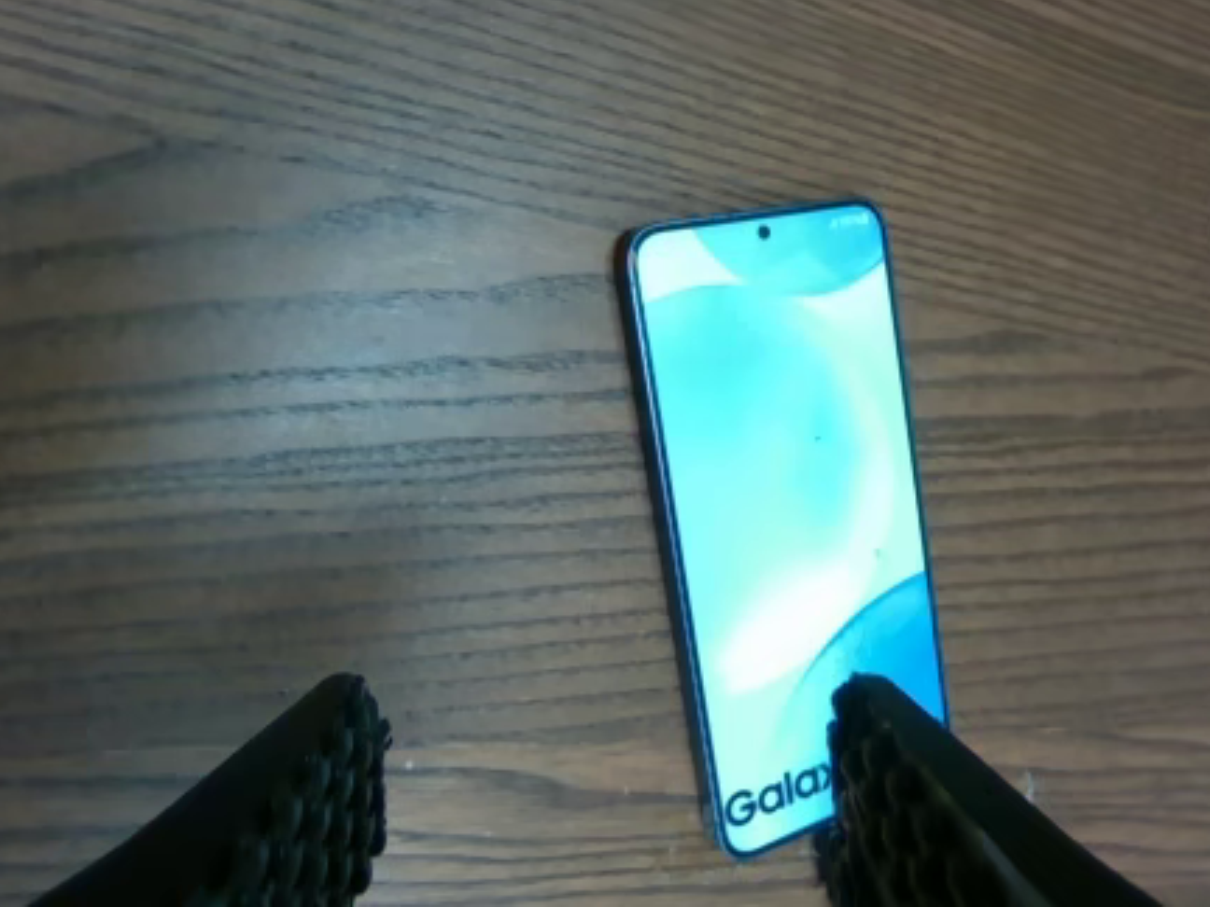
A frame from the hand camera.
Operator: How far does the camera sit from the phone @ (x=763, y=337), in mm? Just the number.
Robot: 225
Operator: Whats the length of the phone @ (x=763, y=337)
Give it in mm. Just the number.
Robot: 157
